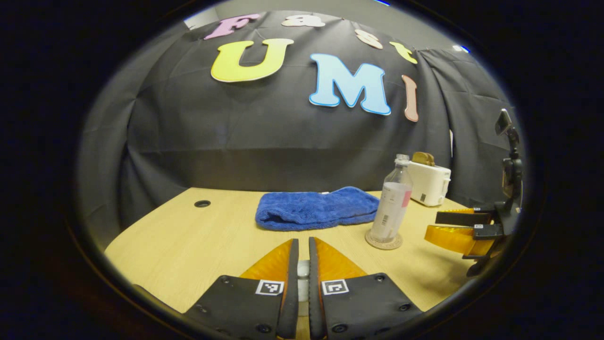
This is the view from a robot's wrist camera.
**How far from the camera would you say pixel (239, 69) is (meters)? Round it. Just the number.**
0.43

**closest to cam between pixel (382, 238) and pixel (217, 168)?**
pixel (382, 238)

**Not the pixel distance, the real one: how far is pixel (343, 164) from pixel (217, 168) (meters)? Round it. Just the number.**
0.51

